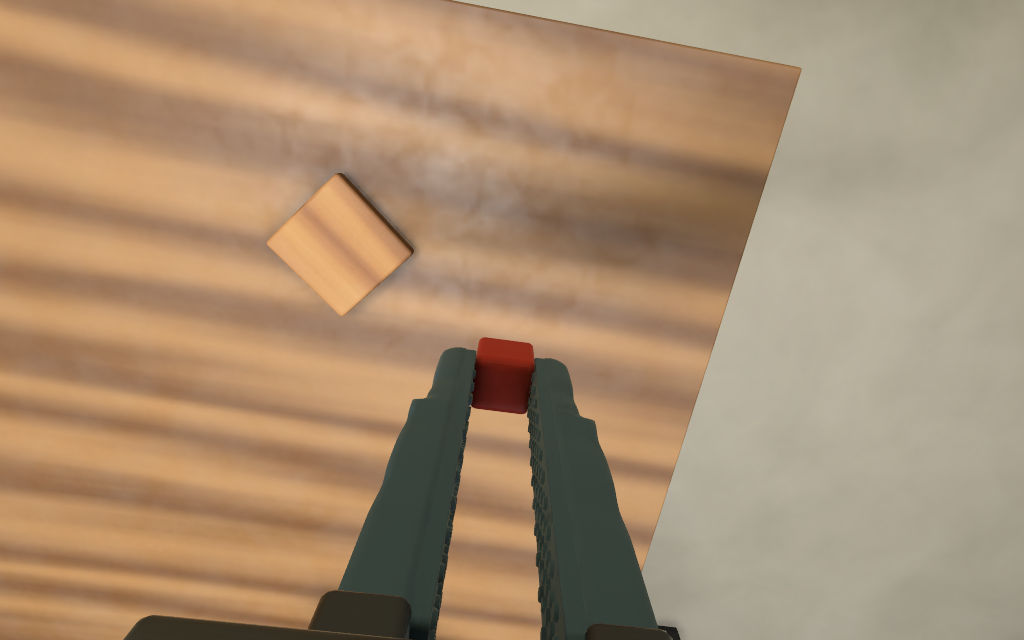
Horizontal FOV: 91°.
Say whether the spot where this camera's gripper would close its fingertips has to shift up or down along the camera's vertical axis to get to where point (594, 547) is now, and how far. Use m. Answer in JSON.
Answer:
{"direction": "down", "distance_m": 0.020}

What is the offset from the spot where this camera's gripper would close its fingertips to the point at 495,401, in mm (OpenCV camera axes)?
(-2, 7, -7)

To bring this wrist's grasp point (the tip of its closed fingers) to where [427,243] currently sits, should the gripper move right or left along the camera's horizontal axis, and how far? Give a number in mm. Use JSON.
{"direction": "left", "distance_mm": 60}

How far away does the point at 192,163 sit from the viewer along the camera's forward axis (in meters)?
0.350

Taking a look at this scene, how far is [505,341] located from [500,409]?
0.077 feet

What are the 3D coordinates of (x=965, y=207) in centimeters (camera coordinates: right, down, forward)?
(101.8, -25.2, 112.1)

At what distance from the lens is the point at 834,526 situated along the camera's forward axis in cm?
140.7

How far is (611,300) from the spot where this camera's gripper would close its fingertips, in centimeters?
23.6

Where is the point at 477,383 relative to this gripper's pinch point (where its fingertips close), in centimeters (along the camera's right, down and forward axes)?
(-0.8, 0.1, -0.9)

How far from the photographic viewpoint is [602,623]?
0.071 metres

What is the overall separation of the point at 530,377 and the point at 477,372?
17 millimetres

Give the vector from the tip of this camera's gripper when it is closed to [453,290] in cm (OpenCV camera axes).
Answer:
(-4.2, -4.1, 21.5)

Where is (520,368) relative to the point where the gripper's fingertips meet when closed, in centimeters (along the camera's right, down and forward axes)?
(0.6, -0.4, -1.1)

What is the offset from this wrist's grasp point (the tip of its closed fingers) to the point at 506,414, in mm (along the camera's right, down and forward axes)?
(-1, 60, 251)

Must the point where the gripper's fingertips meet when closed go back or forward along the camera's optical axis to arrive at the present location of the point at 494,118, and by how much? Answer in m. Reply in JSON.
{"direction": "forward", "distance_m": 0.176}

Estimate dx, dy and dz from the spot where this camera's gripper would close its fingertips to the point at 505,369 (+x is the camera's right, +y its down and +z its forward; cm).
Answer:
(0.1, -0.3, -1.1)

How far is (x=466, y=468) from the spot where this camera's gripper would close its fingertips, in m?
0.292

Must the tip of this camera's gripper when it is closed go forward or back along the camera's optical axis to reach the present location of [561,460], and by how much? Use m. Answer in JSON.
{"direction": "back", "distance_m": 0.057}

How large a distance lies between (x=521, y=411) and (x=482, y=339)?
2.8 centimetres

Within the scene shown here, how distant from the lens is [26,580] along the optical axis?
1.539ft
